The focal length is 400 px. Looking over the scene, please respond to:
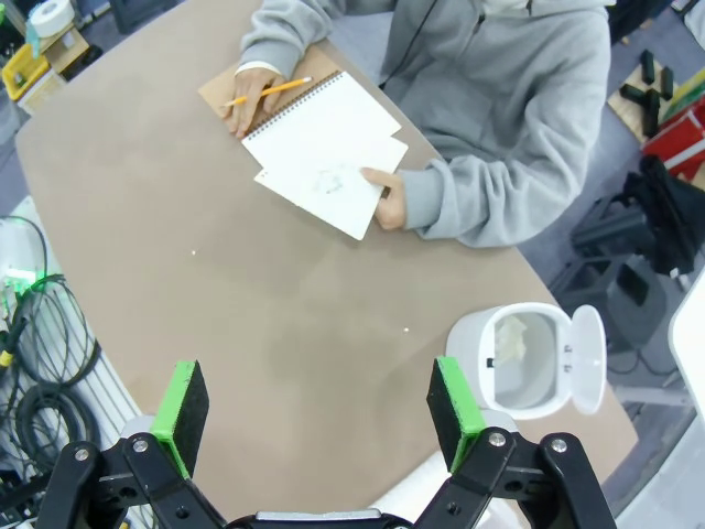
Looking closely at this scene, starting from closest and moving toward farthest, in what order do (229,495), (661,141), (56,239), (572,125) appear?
(572,125) → (229,495) → (56,239) → (661,141)

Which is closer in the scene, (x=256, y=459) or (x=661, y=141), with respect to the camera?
(x=256, y=459)

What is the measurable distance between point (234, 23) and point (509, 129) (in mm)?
531

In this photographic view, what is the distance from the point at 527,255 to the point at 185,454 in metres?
1.61

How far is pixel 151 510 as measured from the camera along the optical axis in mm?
603

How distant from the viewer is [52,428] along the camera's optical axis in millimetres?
612

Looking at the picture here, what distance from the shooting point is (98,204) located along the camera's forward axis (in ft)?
1.82

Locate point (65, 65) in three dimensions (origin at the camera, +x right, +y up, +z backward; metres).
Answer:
(-1.424, 1.029, -1.420)

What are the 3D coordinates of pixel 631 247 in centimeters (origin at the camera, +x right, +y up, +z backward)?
(103.6, 9.6, -123.4)

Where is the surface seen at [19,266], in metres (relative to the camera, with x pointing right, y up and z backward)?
(-0.665, 0.014, -0.600)

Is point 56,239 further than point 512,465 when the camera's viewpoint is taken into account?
Yes

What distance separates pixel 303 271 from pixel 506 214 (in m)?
0.29

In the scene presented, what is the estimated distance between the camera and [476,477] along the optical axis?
0.275 feet

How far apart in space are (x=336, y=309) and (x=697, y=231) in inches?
52.25

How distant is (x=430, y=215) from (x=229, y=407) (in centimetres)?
37.9

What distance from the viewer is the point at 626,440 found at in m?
0.54

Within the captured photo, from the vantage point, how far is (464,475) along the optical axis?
3.33 inches

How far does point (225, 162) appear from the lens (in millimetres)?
577

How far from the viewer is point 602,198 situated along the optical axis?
154.1 cm

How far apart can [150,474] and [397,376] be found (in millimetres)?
484

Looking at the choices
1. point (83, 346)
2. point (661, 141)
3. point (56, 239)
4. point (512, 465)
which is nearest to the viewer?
point (512, 465)

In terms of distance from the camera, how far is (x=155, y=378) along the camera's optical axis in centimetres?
52.2

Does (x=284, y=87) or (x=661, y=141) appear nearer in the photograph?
(x=284, y=87)
